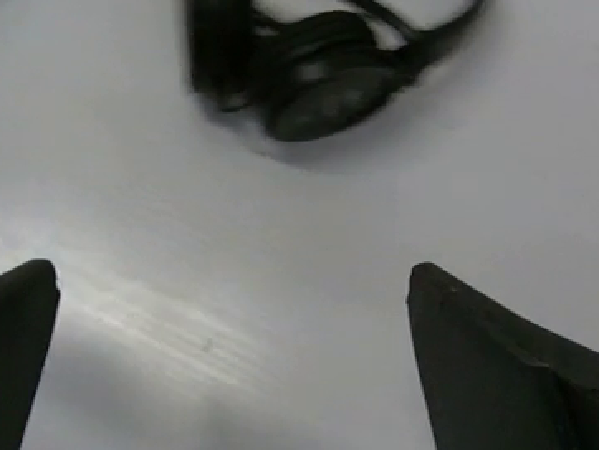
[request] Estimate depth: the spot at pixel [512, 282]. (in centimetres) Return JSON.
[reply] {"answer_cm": 30.3}
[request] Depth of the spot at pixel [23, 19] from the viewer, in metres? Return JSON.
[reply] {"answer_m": 0.349}
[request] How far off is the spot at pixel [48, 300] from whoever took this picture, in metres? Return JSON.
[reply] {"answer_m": 0.144}
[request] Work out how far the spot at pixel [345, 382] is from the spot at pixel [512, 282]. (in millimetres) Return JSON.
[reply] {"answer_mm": 89}
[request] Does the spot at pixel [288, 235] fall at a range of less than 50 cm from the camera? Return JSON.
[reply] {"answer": true}
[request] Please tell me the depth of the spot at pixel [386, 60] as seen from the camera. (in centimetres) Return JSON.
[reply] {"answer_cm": 28.3}
